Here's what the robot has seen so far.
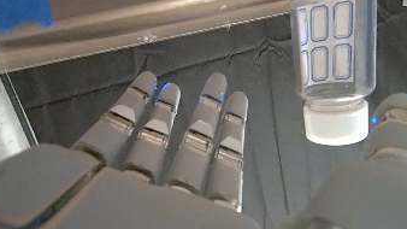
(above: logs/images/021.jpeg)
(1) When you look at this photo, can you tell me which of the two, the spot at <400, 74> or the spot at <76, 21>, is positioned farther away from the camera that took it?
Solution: The spot at <400, 74>.
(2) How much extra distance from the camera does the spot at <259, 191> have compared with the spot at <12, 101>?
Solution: 177 mm.
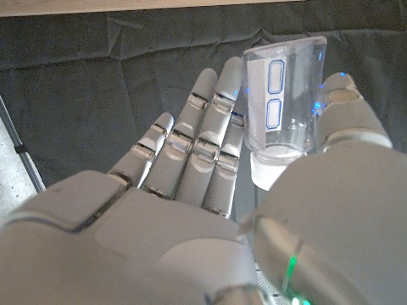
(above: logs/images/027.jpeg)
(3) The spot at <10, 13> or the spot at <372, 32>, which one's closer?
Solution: The spot at <10, 13>.
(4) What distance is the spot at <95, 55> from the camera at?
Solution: 524 mm.
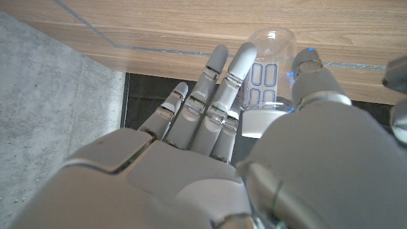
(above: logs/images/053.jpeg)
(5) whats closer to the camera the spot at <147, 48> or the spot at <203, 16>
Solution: The spot at <203, 16>.
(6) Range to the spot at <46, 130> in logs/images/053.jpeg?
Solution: 480 mm.
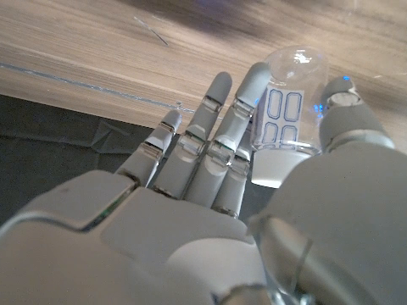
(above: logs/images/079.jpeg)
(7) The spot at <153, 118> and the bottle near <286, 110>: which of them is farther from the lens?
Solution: The spot at <153, 118>.
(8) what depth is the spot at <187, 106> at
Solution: 368 mm.
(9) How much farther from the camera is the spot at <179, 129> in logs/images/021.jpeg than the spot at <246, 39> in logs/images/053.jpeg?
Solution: 573 mm.
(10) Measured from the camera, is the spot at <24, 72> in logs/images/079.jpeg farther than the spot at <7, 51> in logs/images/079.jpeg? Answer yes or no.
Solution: Yes.
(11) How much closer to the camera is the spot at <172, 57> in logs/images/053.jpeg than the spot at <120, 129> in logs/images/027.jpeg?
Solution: 138 mm.
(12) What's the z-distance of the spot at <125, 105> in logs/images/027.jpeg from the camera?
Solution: 570 mm.
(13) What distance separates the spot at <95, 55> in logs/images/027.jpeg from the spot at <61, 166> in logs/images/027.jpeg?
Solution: 363 mm.
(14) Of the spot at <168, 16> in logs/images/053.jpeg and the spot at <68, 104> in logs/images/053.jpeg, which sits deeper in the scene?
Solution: The spot at <68, 104> in logs/images/053.jpeg.
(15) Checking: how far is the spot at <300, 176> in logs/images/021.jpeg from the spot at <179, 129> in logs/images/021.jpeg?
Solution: 471 mm.
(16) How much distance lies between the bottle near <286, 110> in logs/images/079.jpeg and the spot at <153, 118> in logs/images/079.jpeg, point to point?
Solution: 435 mm.
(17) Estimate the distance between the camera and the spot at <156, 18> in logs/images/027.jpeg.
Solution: 502 mm.
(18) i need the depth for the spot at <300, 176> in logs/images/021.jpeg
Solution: 975 mm.
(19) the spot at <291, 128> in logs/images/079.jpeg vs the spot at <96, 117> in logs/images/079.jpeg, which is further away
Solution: The spot at <96, 117> in logs/images/079.jpeg.
